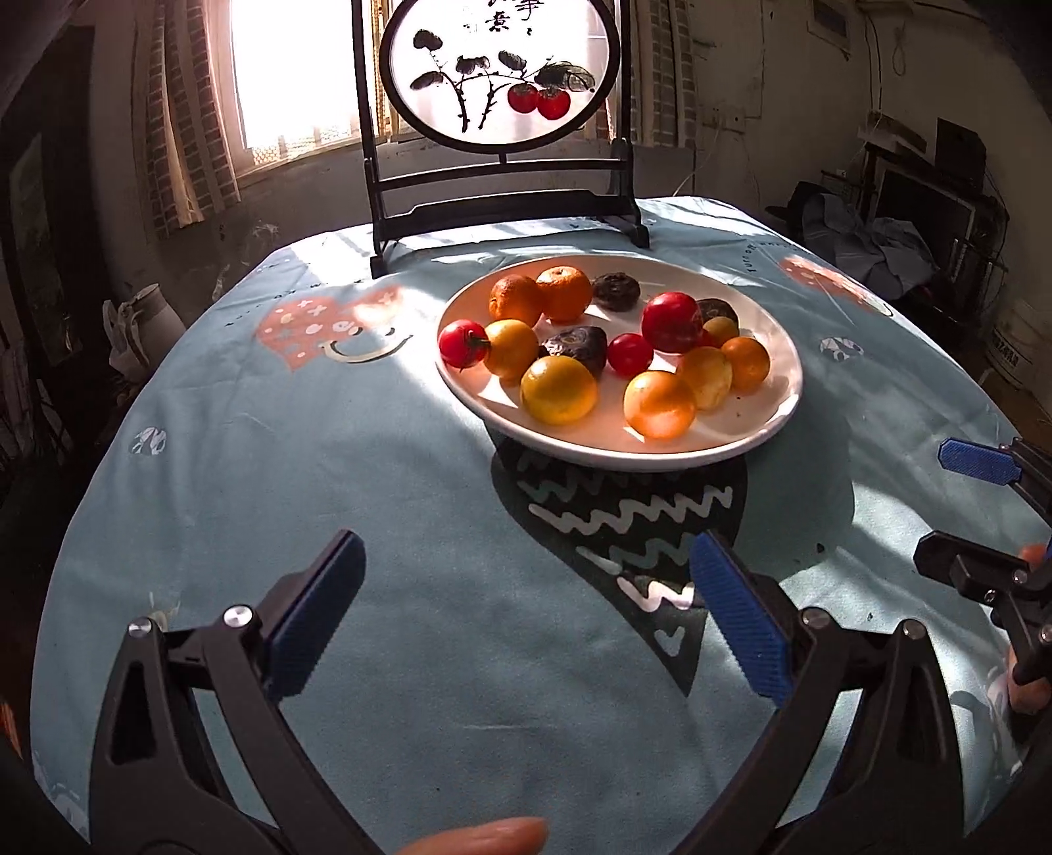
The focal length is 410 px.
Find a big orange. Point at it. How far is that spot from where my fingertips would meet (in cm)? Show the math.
Where the fingertips would meet: at (525, 523), depth ≈ 13.1 cm
Big orange: at (659, 399), depth ≈ 19.7 cm
Forward = object depth - fingertip depth = 19.7 - 13.1 = 6.6 cm
Right of the fingertips ≈ 6.7 cm
Down from the fingertips ≈ -4.4 cm
Straight-line distance = √(forward² + right² + down²) = √(6.6² + 6.7² + (-4.4)²) = 10.4 cm
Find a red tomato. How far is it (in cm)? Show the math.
Pixel: (461, 342)
Edges: (440, 351), (486, 336)
Size in pixels = √((486 - 440)² + (351 - 336)²) = 48 px
Real size ≈ 2.8 cm
Depth = focal length · real size / size in pixels = 410 · 2.8 / 48 = 23.9 cm
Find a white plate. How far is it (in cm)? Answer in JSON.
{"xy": [747, 419], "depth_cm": 22.2}
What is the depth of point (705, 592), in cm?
9.9
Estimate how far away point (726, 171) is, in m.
1.020
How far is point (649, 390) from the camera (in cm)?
19.9
